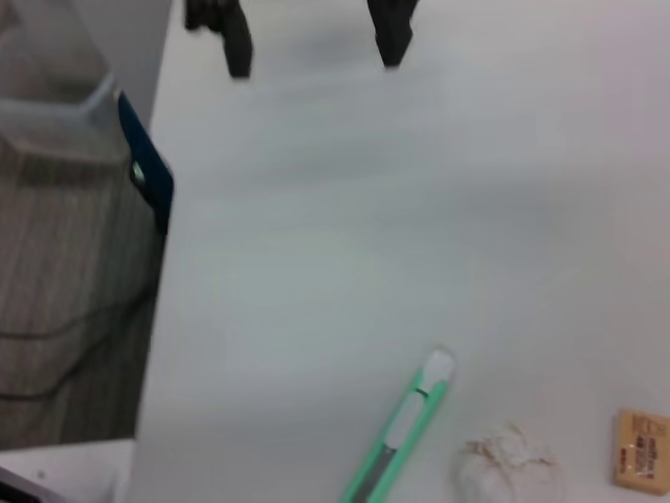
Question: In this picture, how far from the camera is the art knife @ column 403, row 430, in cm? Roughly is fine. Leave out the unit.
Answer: 29

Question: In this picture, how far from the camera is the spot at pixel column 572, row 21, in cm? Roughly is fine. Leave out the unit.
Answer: 46

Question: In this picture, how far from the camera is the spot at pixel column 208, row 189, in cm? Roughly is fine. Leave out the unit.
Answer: 41

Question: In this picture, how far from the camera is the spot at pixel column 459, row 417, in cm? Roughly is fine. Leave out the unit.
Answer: 30

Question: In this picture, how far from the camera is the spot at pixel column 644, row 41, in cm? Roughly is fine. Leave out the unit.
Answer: 44

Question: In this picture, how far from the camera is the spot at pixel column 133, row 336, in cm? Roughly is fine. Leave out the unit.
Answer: 120

